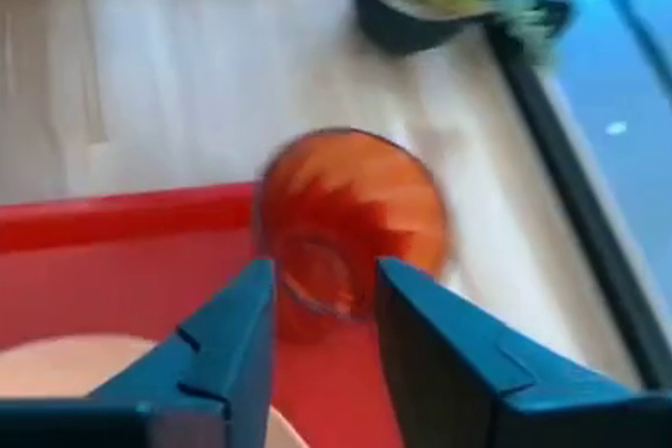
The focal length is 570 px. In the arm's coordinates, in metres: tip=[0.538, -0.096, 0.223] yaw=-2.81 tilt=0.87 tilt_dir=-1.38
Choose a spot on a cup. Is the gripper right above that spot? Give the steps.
Cup: pixel (355, 210)
Where the gripper would land: (227, 418)
Gap right in the picture ≈ 0.046 m
Gap up in the picture ≈ 0.077 m
Picture right, in the arm's axes = (cos(yaw), sin(yaw)) = (cos(-2.81), sin(-2.81)) = (-0.946, -0.326)
Picture up, in the arm's axes = (-sin(yaw), cos(yaw)) = (0.326, -0.946)
Move = gap right * picture right + gap up * picture up = 0.046 * (-0.946, -0.326) + 0.077 * (0.326, -0.946) = (-0.018, -0.088) m
Target = tip + move = (0.538, -0.096) + (-0.018, -0.088) = (0.520, -0.184) m
Length of the move = sqrt((-0.018)^2 + (-0.088)^2) = 0.090 m
Lined up (within 0.02 m)? 0.090 >= 0.02, so no
